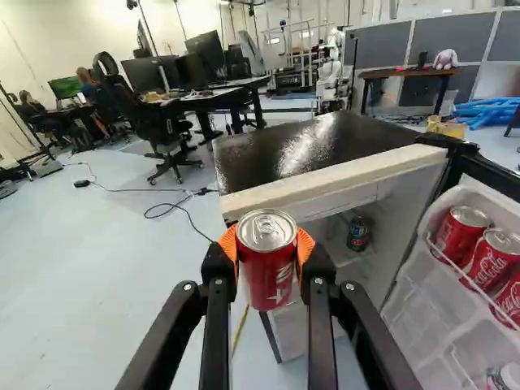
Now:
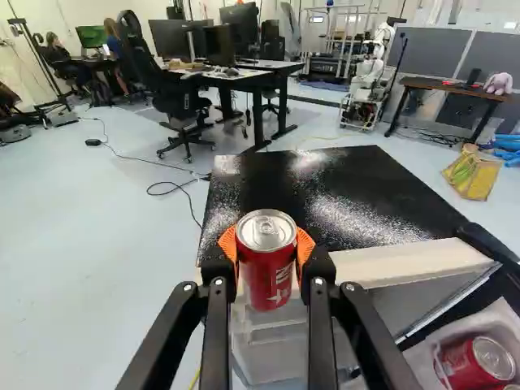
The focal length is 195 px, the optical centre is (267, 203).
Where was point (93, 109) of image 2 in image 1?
[76, 155]
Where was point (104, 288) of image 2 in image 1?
[119, 308]
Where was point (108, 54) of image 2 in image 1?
[84, 101]
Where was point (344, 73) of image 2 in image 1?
[308, 82]
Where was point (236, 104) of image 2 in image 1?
[214, 125]
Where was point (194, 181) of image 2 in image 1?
[189, 198]
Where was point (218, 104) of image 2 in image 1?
[198, 128]
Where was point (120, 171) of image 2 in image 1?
[114, 203]
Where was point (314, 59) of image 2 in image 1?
[279, 74]
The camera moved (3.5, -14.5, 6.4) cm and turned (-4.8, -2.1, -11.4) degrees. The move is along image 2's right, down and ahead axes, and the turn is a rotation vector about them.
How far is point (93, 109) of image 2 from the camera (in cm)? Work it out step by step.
Same point in image 1: (76, 155)
Lens distortion: small
Corrected for the turn = (76, 155) rotated by (4.8, 2.1, 11.4) degrees = (98, 103)
Parallax in y = 103 - 109 = -6 px, too small to triangulate
Depth ≈ 365.1 cm
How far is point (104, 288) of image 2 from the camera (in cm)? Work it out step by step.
Same point in image 1: (119, 308)
Lens distortion: small
Corrected for the turn = (119, 308) rotated by (4.8, 2.1, 11.4) degrees = (120, 257)
Parallax in y = 257 - 288 = -31 px
Pixels from centre = 257 - 203 = 54 px
Depth = (focal length · move down - pixels from centre · move ahead) / parallax = (195 · (-14.5) - 54 · 6.4) / (-31) = (-2827.5 - 345.6) / (-31) = -3173.1 / (-31) = 102.4 cm
